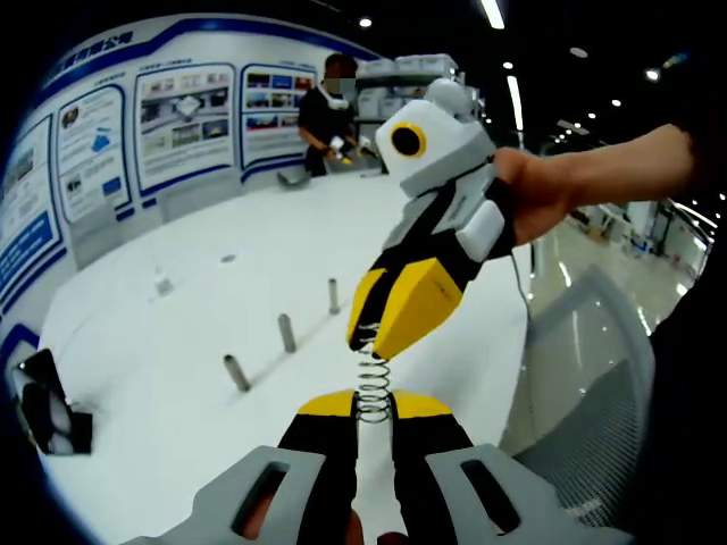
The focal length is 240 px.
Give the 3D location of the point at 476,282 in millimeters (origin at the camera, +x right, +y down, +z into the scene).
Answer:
(217, 8, 448)

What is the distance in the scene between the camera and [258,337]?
30.7 cm

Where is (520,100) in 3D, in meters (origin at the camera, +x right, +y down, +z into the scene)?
(3.626, -4.211, 3.650)

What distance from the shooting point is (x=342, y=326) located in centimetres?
33.9

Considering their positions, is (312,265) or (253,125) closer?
(312,265)

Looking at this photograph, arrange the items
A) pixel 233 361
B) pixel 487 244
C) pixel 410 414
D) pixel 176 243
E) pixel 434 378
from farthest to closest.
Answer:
pixel 176 243 → pixel 434 378 → pixel 233 361 → pixel 487 244 → pixel 410 414

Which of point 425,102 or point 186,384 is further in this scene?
point 186,384

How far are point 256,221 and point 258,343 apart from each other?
19.98 inches

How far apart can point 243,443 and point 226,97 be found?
238.4cm

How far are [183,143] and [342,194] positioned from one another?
160.1cm

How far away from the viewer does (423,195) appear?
0.176 m

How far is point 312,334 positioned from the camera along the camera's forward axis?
0.322m

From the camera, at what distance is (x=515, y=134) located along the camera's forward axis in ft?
14.045

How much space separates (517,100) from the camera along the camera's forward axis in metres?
3.661

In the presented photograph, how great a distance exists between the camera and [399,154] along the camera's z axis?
0.154 metres

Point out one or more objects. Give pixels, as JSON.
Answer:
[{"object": "spring", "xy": [373, 384]}]

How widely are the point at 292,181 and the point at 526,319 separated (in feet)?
3.523

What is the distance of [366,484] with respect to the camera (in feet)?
0.527
